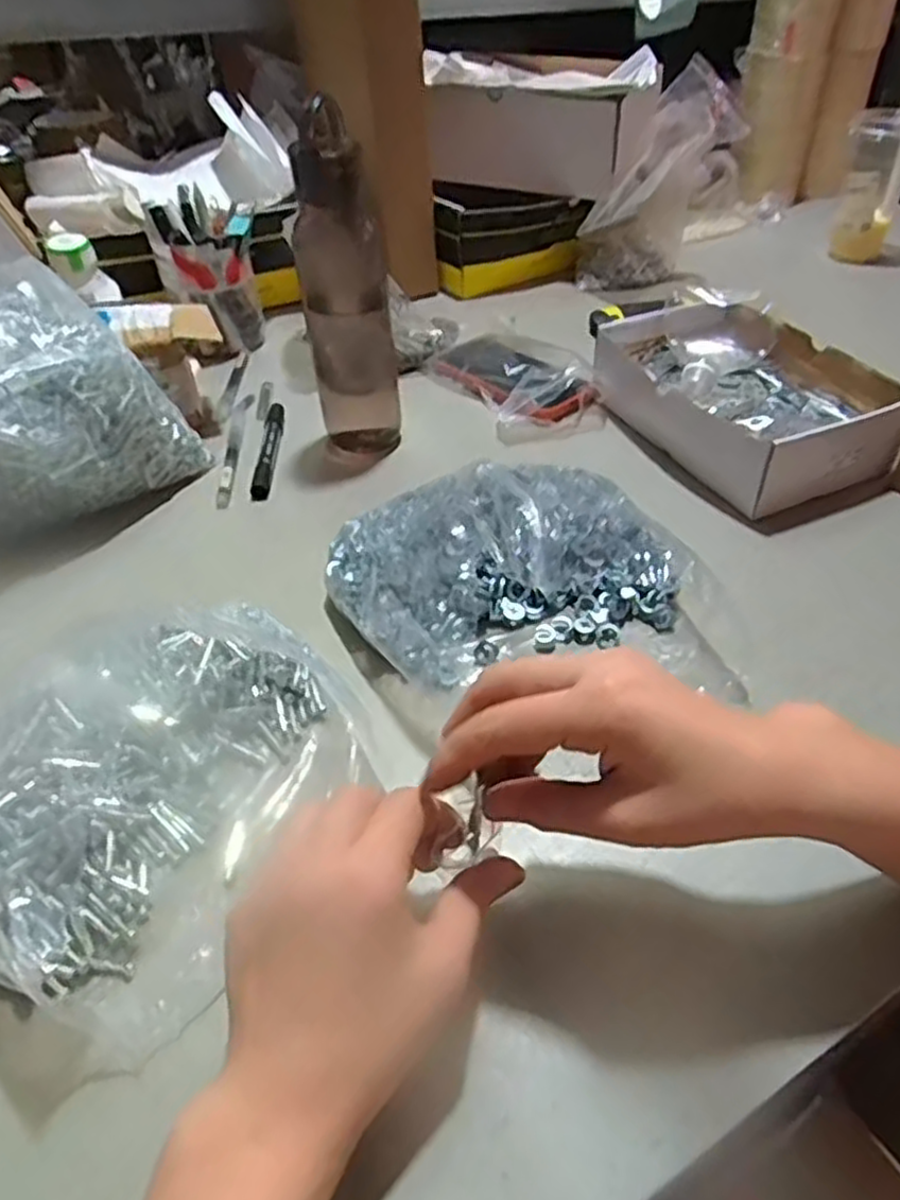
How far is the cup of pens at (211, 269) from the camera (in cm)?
77.4
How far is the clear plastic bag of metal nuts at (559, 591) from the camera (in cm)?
49.5
